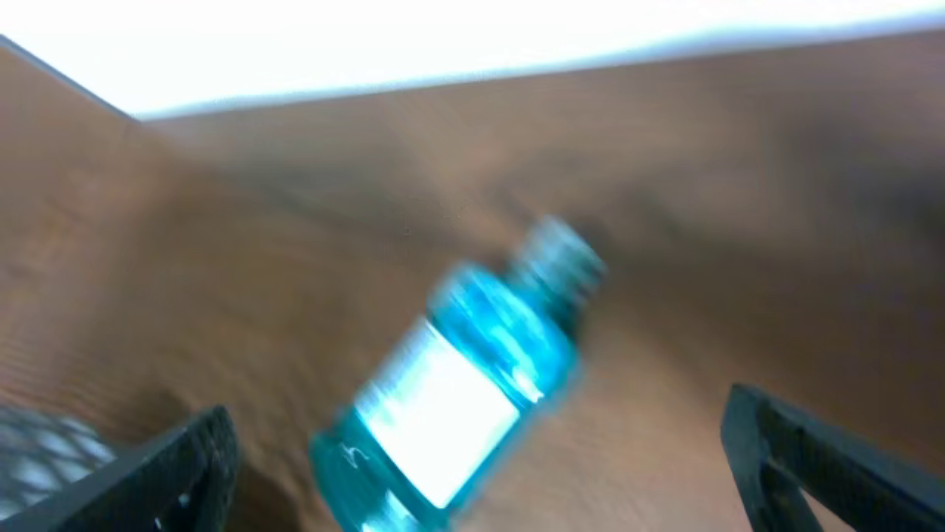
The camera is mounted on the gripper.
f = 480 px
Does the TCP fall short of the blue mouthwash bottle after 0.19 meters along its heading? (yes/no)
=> No.
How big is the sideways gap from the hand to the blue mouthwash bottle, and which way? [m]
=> 0.005 meters to the right.
